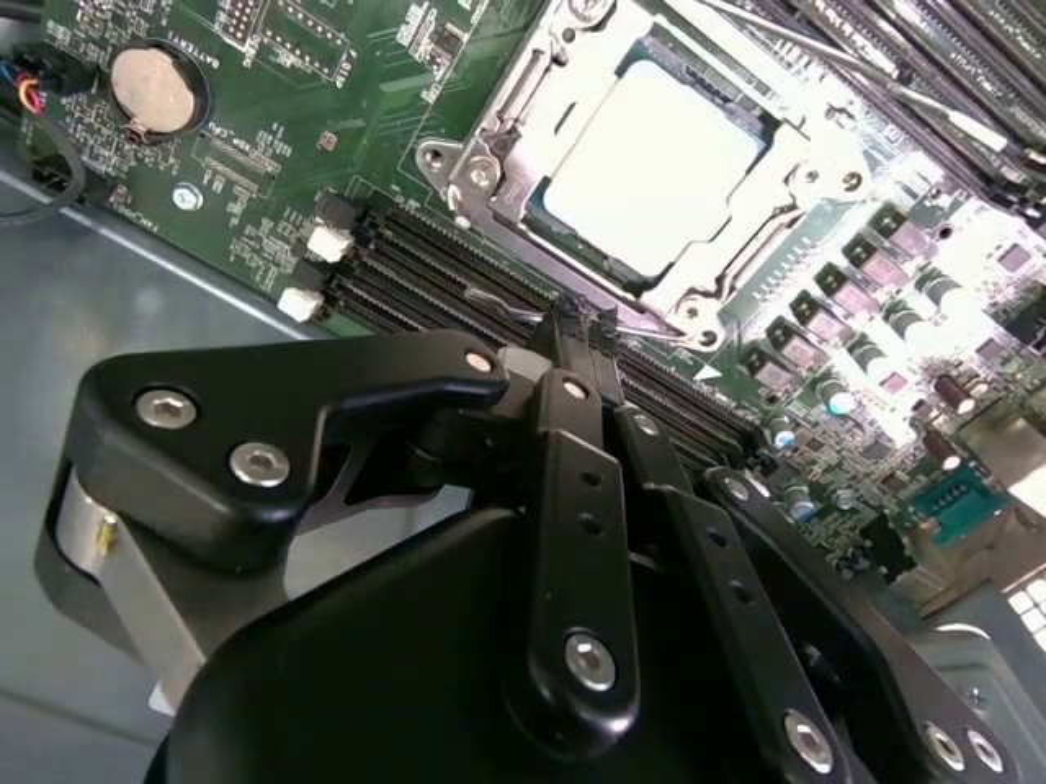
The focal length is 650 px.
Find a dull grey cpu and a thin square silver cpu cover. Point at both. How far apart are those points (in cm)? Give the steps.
Dull grey cpu: pixel (652, 155), depth: about 15.9 cm
Thin square silver cpu cover: pixel (522, 115), depth: about 15.7 cm
Gap across the image: about 3.3 cm
Depth gap = 15.9 - 15.7 = 0.2 cm
Total distance = sqrt(gap across the image^2 + depth gap^2) = sqrt(3.3^2 + 0.2^2) = 3.3 cm
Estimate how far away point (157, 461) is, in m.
0.066
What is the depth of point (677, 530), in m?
0.092
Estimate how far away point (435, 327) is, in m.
0.192
